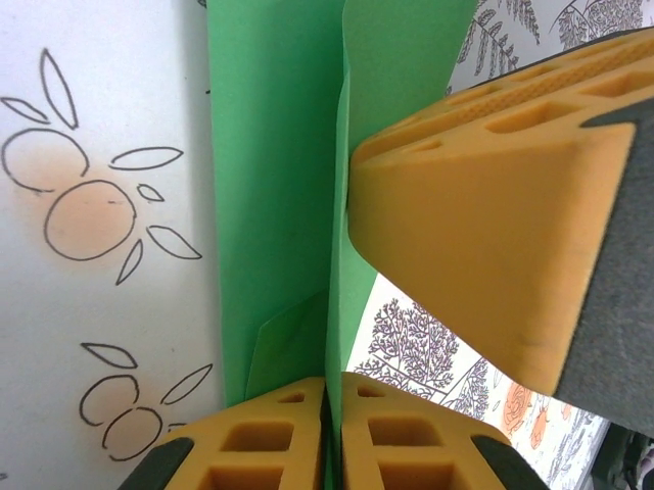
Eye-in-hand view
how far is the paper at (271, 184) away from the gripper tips 5 centimetres
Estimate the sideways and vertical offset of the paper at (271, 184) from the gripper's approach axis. left: 1 centimetre and up: 5 centimetres
